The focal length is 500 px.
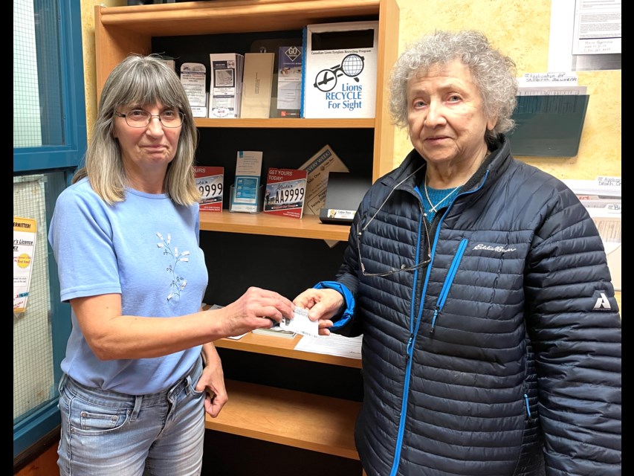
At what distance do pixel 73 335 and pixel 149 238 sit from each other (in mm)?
334

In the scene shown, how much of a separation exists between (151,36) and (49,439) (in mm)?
1750

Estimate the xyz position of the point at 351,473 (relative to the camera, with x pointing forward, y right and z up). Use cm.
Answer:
(227, 16, -107)

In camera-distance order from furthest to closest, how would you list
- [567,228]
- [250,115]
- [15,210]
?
[250,115], [15,210], [567,228]

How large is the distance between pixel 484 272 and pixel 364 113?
0.88m

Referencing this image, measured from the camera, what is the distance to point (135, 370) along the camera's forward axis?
4.27ft

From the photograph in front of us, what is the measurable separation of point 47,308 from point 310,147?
4.09 ft

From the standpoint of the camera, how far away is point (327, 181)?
2123mm

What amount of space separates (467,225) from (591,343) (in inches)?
15.3

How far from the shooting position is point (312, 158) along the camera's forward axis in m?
2.19

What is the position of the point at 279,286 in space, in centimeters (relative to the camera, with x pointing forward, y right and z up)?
(232, -18, -23)

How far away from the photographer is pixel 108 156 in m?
1.31

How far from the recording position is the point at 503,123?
55.3 inches

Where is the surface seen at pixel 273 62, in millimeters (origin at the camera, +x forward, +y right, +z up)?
(2078, -182, 731)

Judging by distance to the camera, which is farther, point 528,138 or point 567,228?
point 528,138

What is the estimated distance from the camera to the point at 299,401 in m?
2.26

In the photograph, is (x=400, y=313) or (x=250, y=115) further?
(x=250, y=115)

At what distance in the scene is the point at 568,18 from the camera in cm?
181

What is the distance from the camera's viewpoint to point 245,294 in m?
1.29

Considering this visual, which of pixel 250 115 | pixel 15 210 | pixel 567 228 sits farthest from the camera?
pixel 250 115

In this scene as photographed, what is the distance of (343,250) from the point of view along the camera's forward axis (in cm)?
221

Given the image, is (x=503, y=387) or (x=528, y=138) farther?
(x=528, y=138)

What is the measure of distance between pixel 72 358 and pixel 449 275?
3.28 feet
